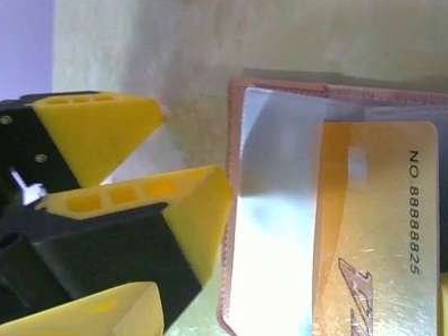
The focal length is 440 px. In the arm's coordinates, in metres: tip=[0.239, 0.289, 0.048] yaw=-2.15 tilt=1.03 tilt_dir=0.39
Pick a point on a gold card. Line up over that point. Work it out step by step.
Gold card: at (377, 221)
Where the gripper would land: (343, 285)
Gap right in the image ~ 0.010 m
Gap up in the image ~ 0.015 m
Image right, in the arm's axes = (cos(yaw), sin(yaw)) = (cos(-2.15), sin(-2.15)) = (-0.547, -0.837)
Image up, in the arm's axes = (-sin(yaw), cos(yaw)) = (0.837, -0.547)
Move = gap right * image right + gap up * image up = 0.010 * (-0.547, -0.837) + 0.015 * (0.837, -0.547) = (0.007, -0.017) m
Target = tip + move = (0.239, 0.289) + (0.007, -0.017) = (0.246, 0.272) m
Length of the move = sqrt(0.007**2 + (-0.017)**2) = 0.018 m
Lined up before moving (within 0.02 m)? 0.018 < 0.02, so yes
